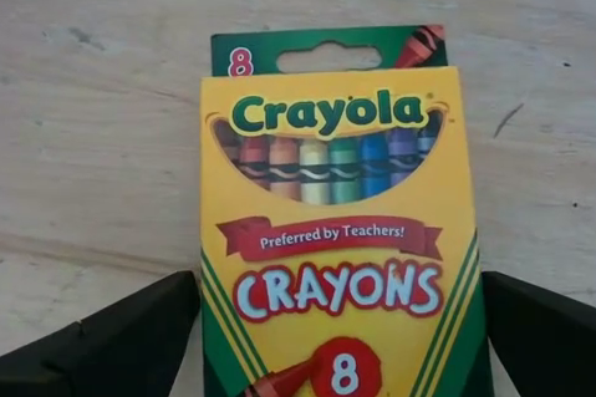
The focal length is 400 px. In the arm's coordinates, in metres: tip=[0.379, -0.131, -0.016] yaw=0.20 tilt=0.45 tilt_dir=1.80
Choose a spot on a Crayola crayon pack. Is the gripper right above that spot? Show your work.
Crayola crayon pack: at (344, 334)
Going straight down, the gripper lands at: (336, 284)
Offset right in the picture ≈ 0.001 m
Offset up in the picture ≈ -0.011 m
Picture right, in the arm's axes = (cos(yaw), sin(yaw)) = (cos(0.20), sin(0.20)) = (0.980, 0.199)
Picture up, in the arm's axes = (-sin(yaw), cos(yaw)) = (-0.199, 0.980)
Move = offset right × picture right + offset up × picture up = 0.001 × (0.980, 0.199) + (-0.011) × (-0.199, 0.980) = (0.003, -0.011) m
Goal = tip + move = (0.379, -0.131) + (0.003, -0.011) = (0.382, -0.142) m
Distance to move = √(0.003² + (-0.011)²) = 0.011 m
Lined up (within 0.02 m)? 0.011 < 0.02, so yes
